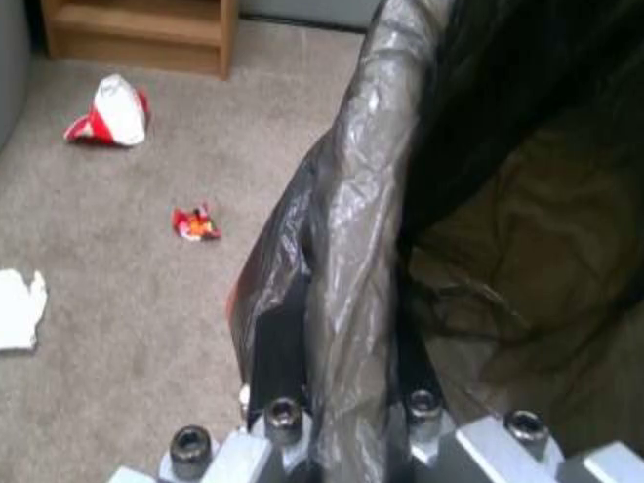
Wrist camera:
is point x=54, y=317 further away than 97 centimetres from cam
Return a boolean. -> False
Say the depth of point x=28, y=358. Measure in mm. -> Looks like 539 millimetres.
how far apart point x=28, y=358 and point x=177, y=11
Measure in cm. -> About 74.7 centimetres, straight-line.
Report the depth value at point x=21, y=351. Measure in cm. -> Estimated at 54.3 centimetres.
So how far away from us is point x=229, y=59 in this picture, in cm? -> It's 110.1 centimetres away.
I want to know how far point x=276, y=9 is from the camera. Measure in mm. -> 1301 millimetres from the camera.
